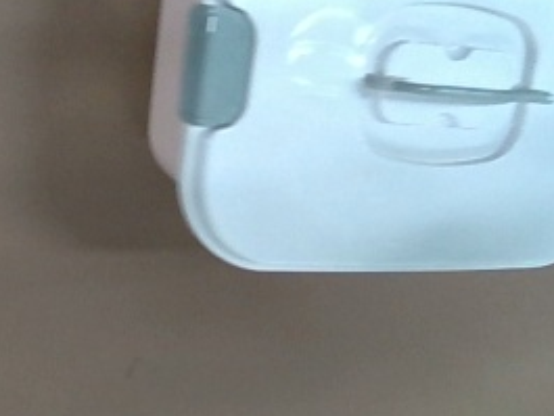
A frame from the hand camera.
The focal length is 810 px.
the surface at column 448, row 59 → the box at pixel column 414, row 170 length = 69 millimeters
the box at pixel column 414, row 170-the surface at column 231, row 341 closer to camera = the box at pixel column 414, row 170
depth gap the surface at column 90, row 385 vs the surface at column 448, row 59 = 121 millimeters
